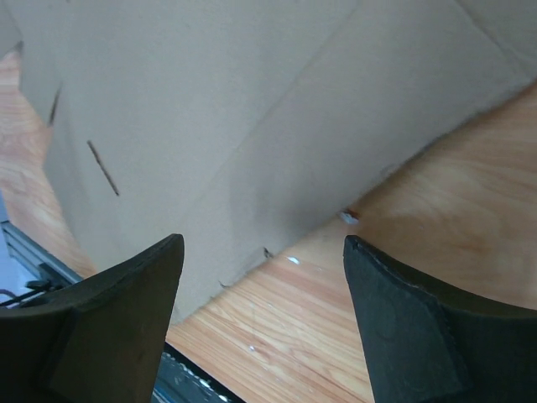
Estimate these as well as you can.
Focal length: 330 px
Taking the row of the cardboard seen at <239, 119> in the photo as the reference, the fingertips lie below it.
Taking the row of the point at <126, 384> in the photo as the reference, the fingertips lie above it.
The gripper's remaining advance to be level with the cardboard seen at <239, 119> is 63 millimetres.
